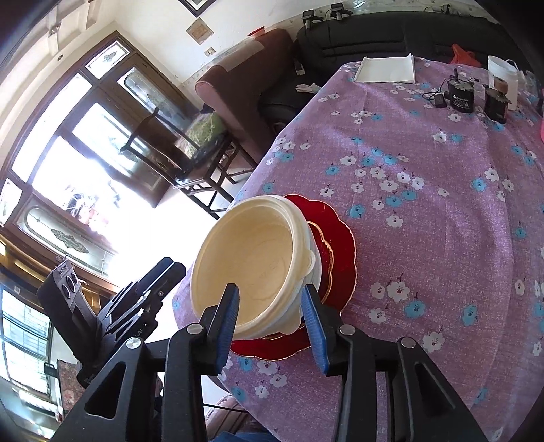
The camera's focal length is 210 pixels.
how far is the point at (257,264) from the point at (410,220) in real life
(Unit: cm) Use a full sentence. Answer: The actual distance between the point at (410,220) and the point at (257,264) is close to 19.7 cm.
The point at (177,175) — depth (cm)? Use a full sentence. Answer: Seen from the camera, the point at (177,175) lies at a depth of 142.5 cm.
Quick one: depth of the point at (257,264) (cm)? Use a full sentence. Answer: The point at (257,264) sits 23.9 cm from the camera.
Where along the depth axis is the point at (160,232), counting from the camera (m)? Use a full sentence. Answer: In camera coordinates, the point at (160,232) has a depth of 2.250 m.
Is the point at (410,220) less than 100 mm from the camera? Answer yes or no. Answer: No.
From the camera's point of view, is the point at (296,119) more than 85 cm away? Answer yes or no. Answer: No.
